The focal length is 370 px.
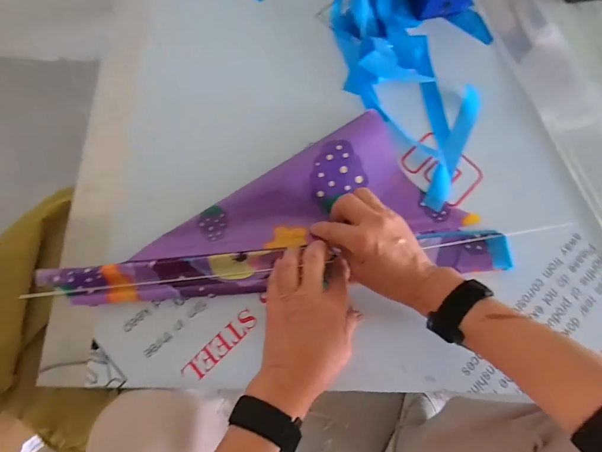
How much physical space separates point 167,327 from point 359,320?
21.3 cm

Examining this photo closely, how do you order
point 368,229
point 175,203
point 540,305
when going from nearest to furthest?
point 368,229 < point 540,305 < point 175,203

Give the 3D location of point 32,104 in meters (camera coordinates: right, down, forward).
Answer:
(-0.858, -0.388, 1.193)

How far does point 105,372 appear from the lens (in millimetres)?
401

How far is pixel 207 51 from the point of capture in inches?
20.76

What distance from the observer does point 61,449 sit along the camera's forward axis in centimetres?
48.5

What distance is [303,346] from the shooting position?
1.143ft

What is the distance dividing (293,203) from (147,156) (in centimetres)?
19.7

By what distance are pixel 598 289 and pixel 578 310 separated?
0.120 feet

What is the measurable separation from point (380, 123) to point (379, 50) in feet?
0.324

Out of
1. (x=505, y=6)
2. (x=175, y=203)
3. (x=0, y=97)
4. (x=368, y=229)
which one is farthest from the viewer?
(x=0, y=97)

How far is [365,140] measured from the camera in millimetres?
466

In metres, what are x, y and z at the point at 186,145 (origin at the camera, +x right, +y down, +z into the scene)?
(-0.155, -0.109, 0.504)

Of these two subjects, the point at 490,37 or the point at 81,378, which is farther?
the point at 490,37

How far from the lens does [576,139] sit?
487 millimetres

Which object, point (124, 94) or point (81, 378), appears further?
point (124, 94)

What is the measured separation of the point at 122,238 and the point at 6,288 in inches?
6.53

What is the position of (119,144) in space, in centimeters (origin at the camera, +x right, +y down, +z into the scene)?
(-22.1, -10.0, 45.6)

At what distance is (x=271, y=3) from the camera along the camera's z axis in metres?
0.549

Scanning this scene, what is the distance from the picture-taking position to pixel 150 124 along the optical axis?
48.0 cm

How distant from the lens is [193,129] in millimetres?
508

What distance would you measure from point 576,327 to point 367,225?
0.276 m

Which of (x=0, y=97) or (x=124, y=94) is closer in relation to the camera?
(x=124, y=94)
